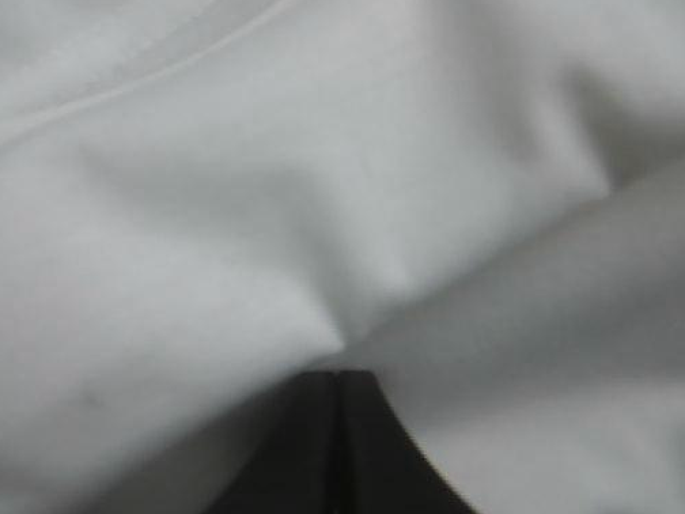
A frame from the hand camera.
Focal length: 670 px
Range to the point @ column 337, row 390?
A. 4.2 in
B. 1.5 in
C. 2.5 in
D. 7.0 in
A.

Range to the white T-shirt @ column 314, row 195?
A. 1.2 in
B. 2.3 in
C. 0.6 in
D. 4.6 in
D.

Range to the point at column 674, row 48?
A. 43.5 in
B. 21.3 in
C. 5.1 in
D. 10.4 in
C.

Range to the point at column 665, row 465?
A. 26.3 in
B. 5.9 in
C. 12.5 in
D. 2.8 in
B.

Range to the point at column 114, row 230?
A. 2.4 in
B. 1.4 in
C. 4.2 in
C.

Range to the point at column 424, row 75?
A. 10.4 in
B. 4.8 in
B.

